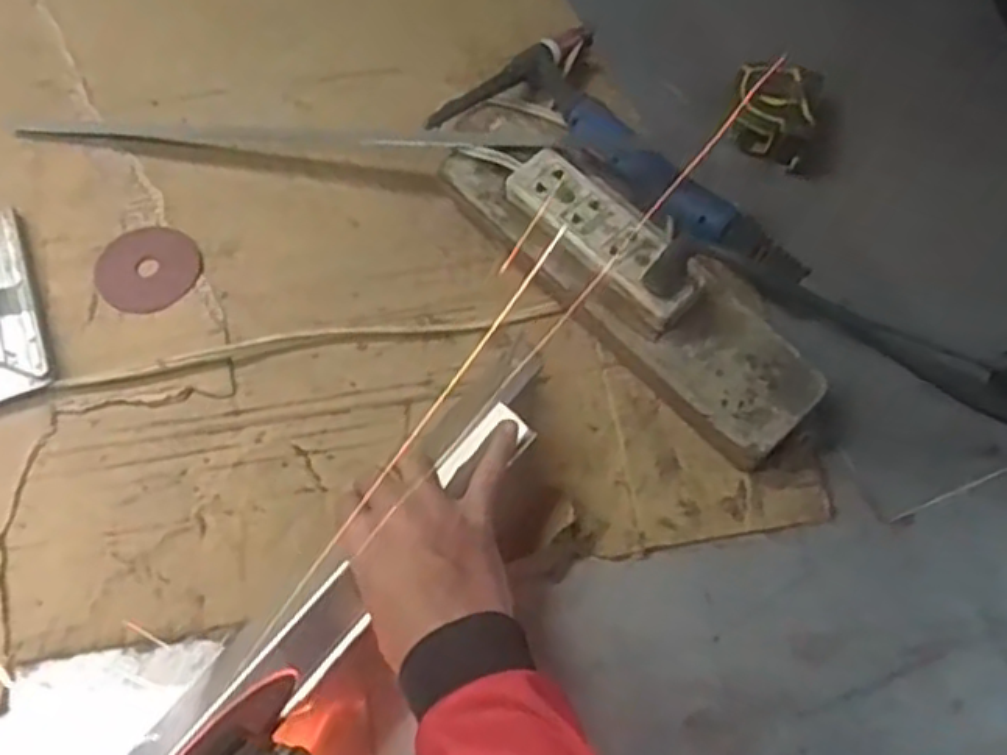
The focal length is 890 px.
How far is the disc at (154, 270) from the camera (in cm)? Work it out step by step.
Opposite edges: (93, 269), (203, 269)
Actual size ≈ 7.8 cm
Apparent size = 203 − 93 = 110 px
Depth = focal length × actual size / apparent size = 890 × 7.8 / 110 = 63.1 cm
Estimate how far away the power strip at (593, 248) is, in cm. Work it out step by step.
Opposite edges: (526, 161), (688, 309)
Actual size ≈ 14.6 cm
Apparent size = √((688 − 526)² + (309 − 161)²) = 219 px
Depth = focal length × actual size / apparent size = 890 × 14.6 / 219 = 59.3 cm
